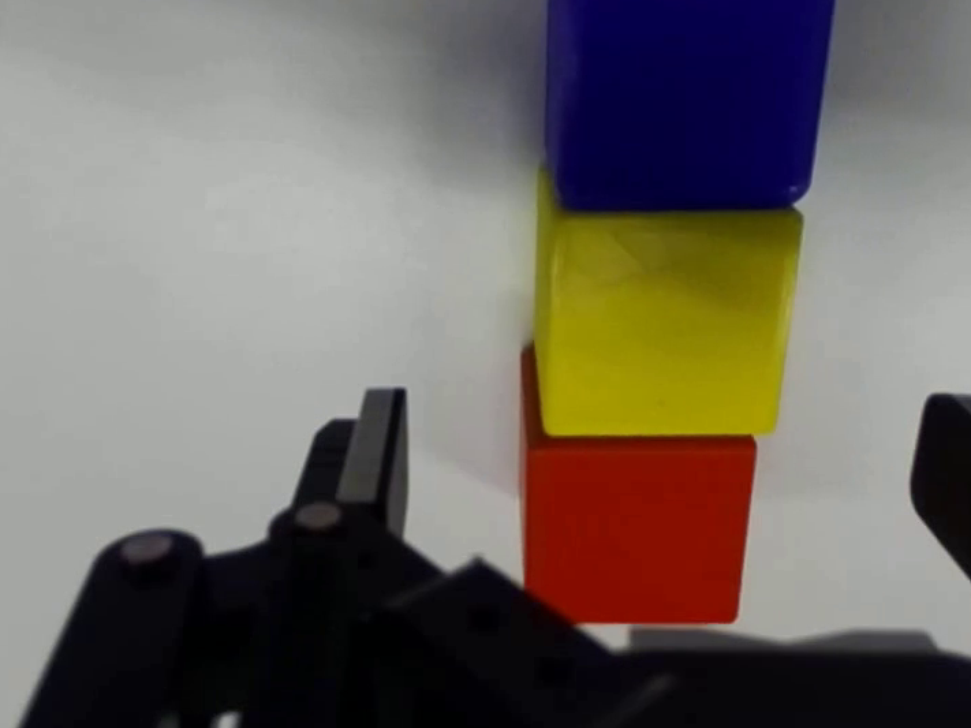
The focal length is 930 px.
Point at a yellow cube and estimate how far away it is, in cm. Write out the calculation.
Position in the image: (673, 320)
Edges: (535, 302), (791, 310)
Span in the image = sqrt((791 - 535)^2 + (310 - 302)^2) = 256 px
Real span ≈ 5.2 cm
Distance = focal length * real span / span in the image = 930 * 5.2 / 256 = 18.9 cm
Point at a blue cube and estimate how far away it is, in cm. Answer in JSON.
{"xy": [693, 75], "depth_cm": 17.1}
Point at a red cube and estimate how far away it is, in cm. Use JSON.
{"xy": [646, 532], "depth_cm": 20.9}
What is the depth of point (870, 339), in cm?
24.5
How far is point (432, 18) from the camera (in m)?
0.216
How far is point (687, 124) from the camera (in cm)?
17.5
